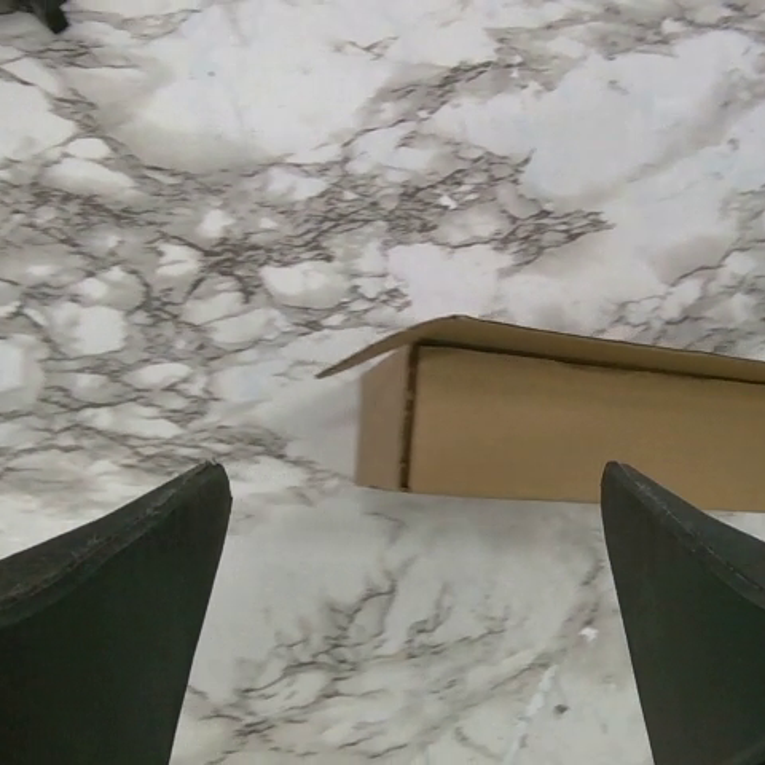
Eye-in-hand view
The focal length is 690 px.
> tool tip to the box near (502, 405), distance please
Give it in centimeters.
9.0cm
